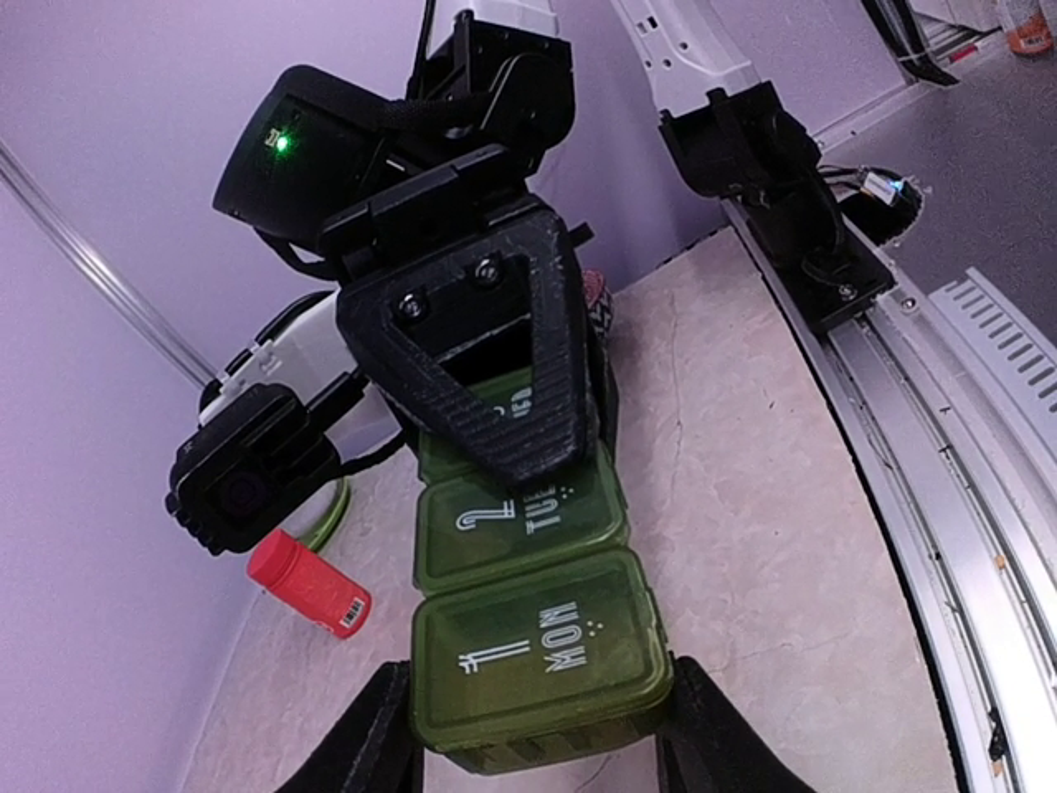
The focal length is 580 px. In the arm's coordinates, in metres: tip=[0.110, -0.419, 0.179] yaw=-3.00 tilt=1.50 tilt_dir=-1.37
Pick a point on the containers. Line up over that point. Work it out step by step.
Containers: pixel (529, 645)
Spot straight below the gripper: (537, 686)
Gap right in the picture ≈ 0.009 m
Gap up in the picture ≈ -0.002 m
Picture right, in the arm's axes = (cos(yaw), sin(yaw)) = (cos(-3.00), sin(-3.00)) = (-0.990, -0.141)
Picture up, in the arm's axes = (-sin(yaw), cos(yaw)) = (0.141, -0.990)
Move = gap right · picture right + gap up · picture up = 0.009 · (-0.990, -0.141) + (-0.002) · (0.141, -0.990) = (-0.009, 0.001) m
New position = tip + move = (0.110, -0.419) + (-0.009, 0.001) = (0.101, -0.418) m
Distance to move = √((-0.009)² + 0.001²) = 0.009 m
Lined up to begin with (within 0.02 m)? 0.009 < 0.02, so yes
